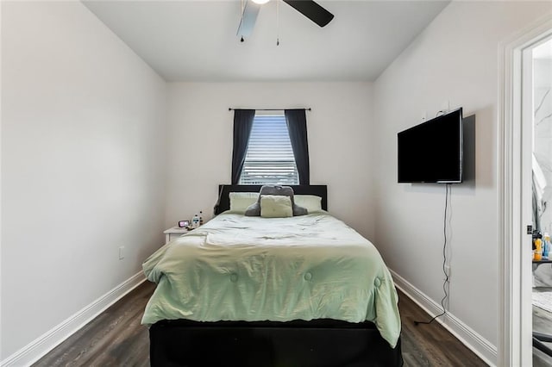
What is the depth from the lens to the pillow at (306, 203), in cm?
345.9
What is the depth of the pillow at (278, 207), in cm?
308.6
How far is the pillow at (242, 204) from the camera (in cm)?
347.3
